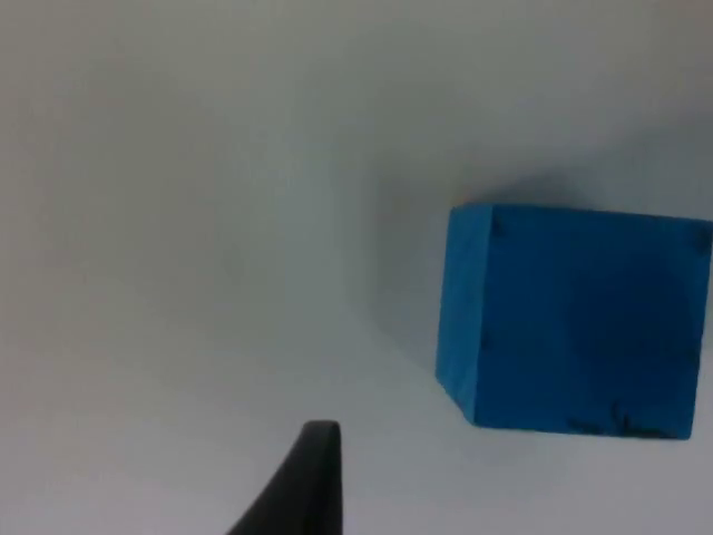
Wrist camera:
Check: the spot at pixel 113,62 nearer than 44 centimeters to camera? Yes.
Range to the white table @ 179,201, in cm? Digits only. 19.0
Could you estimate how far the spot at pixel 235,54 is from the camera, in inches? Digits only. 7.5
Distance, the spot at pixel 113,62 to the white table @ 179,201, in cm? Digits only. 4.1
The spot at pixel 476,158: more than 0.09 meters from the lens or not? Yes.
